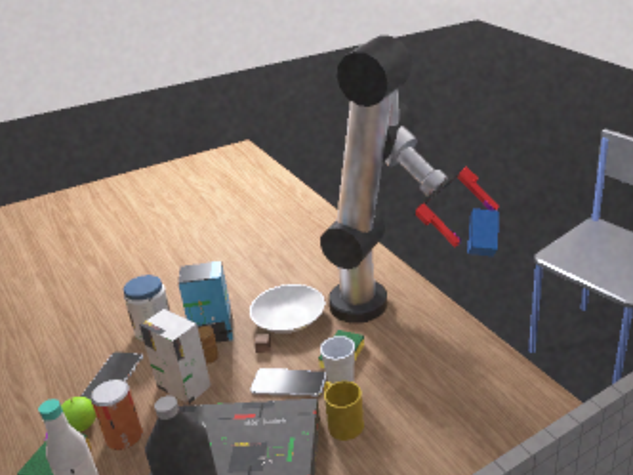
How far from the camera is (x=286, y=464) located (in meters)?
1.240

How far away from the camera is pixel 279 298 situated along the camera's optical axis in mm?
1717

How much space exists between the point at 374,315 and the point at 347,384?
0.990 ft

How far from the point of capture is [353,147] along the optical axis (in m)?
1.407

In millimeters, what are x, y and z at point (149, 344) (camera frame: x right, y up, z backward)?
(-323, -209, -1451)

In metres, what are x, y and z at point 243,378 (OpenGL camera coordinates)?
(-0.150, -0.296, -1.519)

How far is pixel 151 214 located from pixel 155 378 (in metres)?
0.766

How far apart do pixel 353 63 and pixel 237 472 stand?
2.469 ft

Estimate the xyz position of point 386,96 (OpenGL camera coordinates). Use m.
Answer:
(0.132, 0.268, -1.306)

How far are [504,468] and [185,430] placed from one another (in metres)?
0.490

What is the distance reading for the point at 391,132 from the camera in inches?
55.63

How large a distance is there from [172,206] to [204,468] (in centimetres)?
123.2

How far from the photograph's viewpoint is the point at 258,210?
6.990ft

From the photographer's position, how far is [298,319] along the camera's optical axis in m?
1.661

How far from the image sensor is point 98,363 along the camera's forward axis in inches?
63.60

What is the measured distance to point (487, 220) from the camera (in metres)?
1.376

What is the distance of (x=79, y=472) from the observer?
1.226 metres
